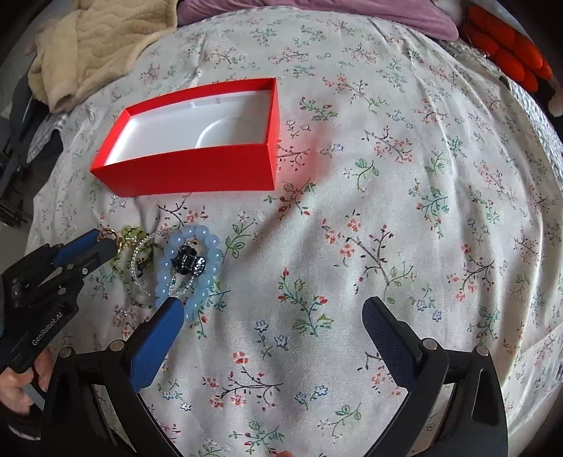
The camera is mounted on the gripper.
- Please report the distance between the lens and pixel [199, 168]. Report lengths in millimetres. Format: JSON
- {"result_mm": 153}
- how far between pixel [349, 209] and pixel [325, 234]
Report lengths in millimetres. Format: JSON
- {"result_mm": 29}
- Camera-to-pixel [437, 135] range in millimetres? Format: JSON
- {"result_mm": 175}
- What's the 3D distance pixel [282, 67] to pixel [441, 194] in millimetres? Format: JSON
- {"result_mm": 257}
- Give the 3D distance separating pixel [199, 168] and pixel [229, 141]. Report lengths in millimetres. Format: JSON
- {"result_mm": 34}
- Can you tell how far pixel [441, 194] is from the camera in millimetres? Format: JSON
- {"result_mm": 156}
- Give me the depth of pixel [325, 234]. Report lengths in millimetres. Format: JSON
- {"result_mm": 158}
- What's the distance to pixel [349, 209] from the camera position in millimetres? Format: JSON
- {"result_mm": 162}
